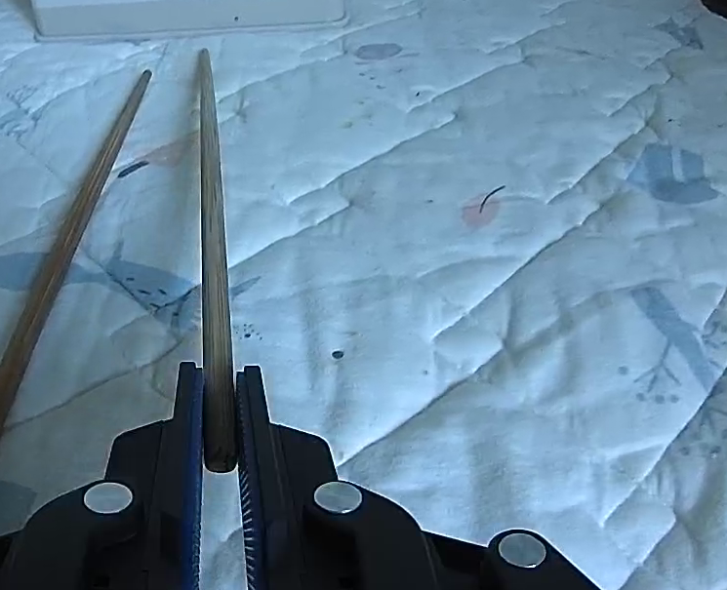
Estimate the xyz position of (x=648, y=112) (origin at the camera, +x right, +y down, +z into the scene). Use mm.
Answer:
(144, -82, 262)

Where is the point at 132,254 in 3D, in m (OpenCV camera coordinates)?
(-0.077, -0.013, 0.189)

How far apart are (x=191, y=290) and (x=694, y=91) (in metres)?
0.28

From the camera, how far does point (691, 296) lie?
186mm

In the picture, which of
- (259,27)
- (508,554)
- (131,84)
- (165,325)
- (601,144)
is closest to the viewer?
(508,554)

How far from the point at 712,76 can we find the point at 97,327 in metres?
0.35

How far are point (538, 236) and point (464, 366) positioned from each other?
0.06m

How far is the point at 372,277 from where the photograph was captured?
187mm

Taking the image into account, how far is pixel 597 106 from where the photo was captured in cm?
26.3

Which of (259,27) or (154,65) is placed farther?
(259,27)

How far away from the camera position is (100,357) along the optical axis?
0.16m

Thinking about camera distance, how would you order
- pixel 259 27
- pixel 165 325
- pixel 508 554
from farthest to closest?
pixel 259 27 → pixel 165 325 → pixel 508 554

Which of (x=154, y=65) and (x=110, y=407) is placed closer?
(x=110, y=407)

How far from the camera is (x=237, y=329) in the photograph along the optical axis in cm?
17.1

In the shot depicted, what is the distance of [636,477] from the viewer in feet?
0.48

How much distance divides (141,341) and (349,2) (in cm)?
26.3

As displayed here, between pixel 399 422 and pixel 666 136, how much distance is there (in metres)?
0.19

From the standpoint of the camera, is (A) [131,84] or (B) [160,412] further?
(A) [131,84]

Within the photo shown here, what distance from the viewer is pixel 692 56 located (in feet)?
1.03

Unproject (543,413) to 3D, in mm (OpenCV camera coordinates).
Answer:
(50, 32, 158)

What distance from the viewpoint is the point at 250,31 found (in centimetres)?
30.1

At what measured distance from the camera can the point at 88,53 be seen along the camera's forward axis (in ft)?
0.94

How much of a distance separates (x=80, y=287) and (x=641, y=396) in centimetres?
17.7
